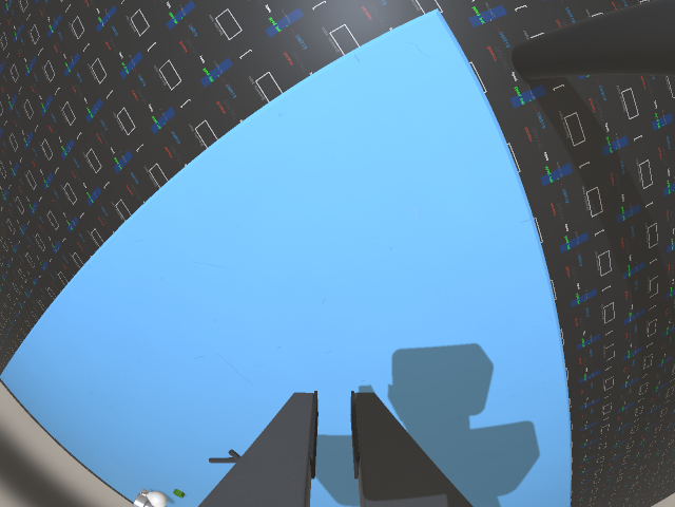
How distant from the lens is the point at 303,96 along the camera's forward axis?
10.8 cm

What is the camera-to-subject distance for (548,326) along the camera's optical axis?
13.4 cm

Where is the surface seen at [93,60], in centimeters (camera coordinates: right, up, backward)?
(-72.2, 56.9, -67.2)

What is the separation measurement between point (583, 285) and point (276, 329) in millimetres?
966

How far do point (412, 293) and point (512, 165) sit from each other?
66 mm

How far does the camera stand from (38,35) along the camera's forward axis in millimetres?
628

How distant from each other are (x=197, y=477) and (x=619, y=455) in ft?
7.216

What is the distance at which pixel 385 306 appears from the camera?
14.1 cm

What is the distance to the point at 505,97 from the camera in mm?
610

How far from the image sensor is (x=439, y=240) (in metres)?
0.124

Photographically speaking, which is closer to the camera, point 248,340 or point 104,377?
point 248,340

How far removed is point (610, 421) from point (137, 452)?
175.9 centimetres

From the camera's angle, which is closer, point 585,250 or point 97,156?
point 585,250

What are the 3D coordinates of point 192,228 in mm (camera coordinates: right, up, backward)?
(-65, 11, -138)

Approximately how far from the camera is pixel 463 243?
12.3 centimetres

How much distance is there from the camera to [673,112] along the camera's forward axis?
0.503m

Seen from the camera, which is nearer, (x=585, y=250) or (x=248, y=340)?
(x=248, y=340)
